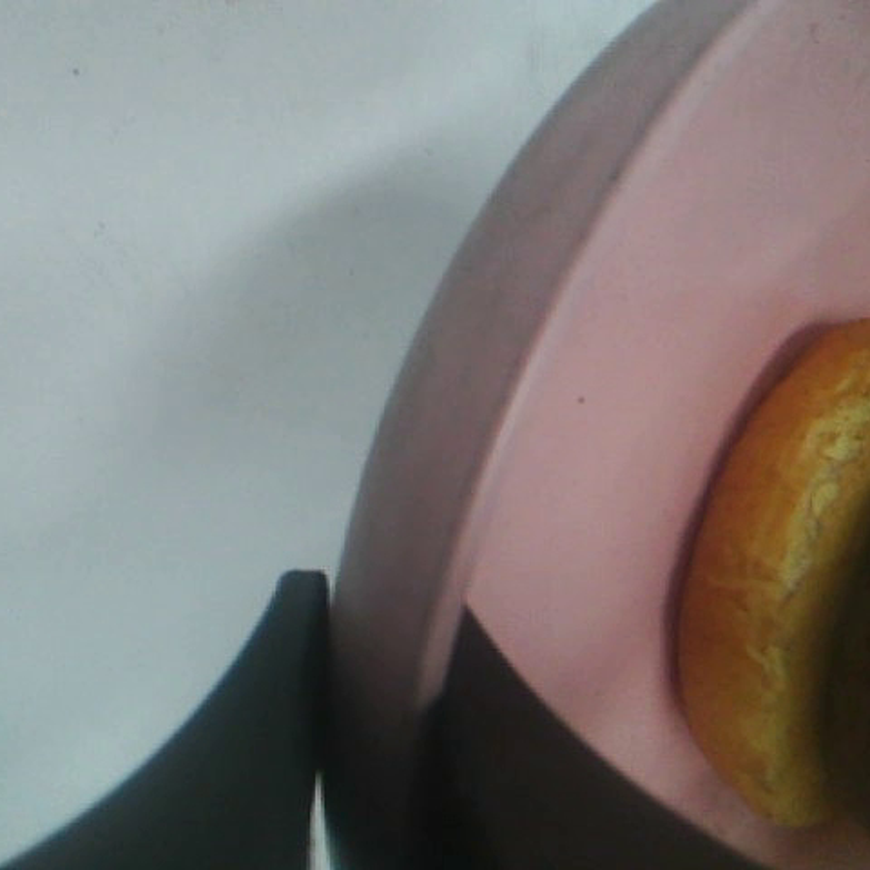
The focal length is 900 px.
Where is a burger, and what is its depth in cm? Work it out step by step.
Location: (791, 600)
Edge pixels: (760, 814), (865, 319)
Span in pixels = √((865 - 760)² + (814 - 319)²) = 506 px
True span ≈ 8.2 cm
Distance = focal length · true span / span in pixels = 900 · 8.2 / 506 = 14.6 cm
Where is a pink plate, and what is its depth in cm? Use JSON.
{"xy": [591, 363], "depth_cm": 12.7}
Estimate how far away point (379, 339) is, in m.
0.311
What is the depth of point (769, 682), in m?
0.140
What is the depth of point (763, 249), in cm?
13.7
